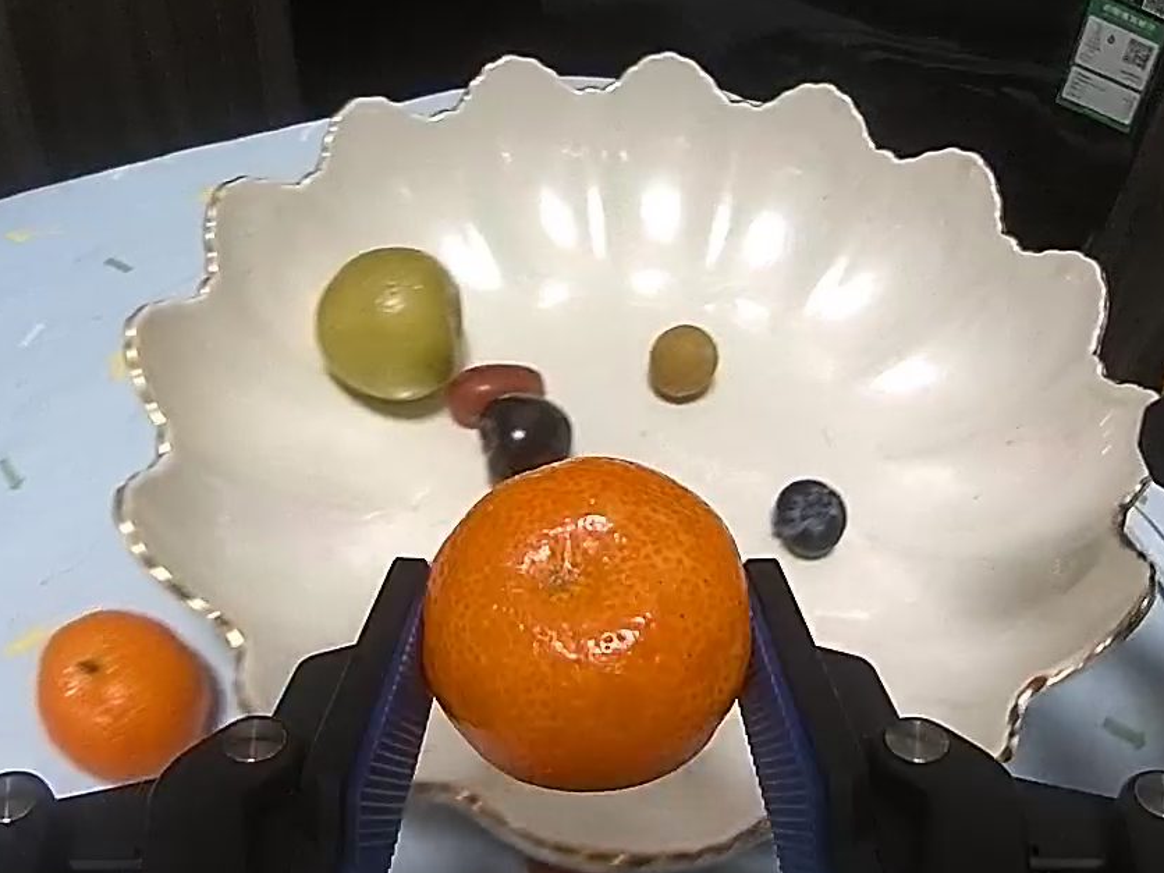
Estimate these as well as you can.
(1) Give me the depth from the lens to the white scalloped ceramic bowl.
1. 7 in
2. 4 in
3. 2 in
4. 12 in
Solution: 4. 12 in
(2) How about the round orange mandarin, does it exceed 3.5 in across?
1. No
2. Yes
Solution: 1. No
